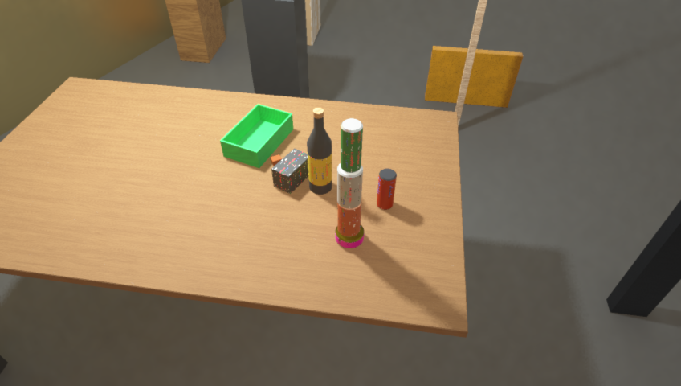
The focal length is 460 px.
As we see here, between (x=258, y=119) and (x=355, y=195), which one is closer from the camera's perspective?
(x=355, y=195)

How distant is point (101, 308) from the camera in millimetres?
2137

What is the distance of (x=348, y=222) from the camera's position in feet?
4.240

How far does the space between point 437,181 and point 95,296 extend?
1.686 m

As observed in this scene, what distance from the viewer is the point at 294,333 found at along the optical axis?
2.055 metres

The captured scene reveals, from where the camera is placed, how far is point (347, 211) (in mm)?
1263

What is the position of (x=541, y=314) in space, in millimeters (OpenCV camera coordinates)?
(921, 557, 2128)

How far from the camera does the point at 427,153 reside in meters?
1.663

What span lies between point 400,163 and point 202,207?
2.226 feet

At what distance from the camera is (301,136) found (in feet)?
5.669

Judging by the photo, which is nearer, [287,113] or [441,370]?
[287,113]

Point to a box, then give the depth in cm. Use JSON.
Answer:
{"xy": [291, 171], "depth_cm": 147.3}

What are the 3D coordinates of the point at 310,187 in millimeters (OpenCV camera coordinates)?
(-98, -17, 1517)

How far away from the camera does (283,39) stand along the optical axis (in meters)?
2.613

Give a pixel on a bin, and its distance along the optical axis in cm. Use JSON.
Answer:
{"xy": [256, 135], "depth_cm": 172.5}

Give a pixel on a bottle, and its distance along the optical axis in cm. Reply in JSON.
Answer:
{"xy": [320, 156], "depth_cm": 139.7}

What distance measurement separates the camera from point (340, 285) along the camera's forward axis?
1266 millimetres

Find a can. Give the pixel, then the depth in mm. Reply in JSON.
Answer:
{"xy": [349, 188], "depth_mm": 1193}

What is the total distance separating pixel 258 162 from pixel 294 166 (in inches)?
6.35

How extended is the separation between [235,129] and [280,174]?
30.6cm

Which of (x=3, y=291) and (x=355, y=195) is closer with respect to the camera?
(x=355, y=195)
